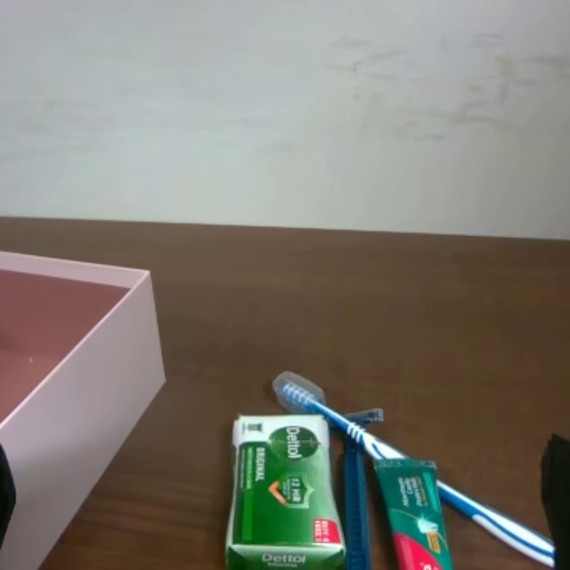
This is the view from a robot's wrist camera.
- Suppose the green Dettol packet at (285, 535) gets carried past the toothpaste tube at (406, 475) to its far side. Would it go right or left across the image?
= right
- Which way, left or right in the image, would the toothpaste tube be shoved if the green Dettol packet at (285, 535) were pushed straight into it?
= right
